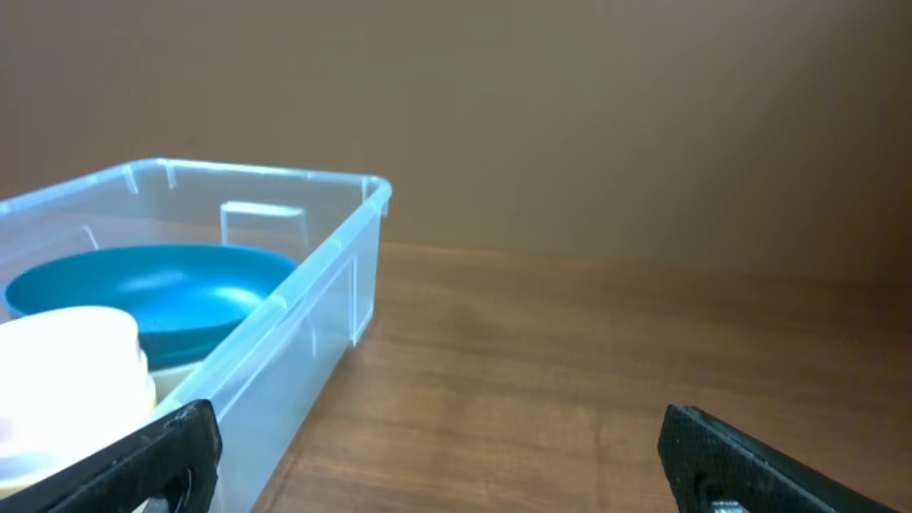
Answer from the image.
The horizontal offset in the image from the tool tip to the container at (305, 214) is 14.9 cm to the left.
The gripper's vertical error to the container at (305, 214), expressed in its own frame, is 8.4 cm down.
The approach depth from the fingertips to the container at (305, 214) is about 36.5 cm.
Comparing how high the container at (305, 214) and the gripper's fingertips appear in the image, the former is higher.
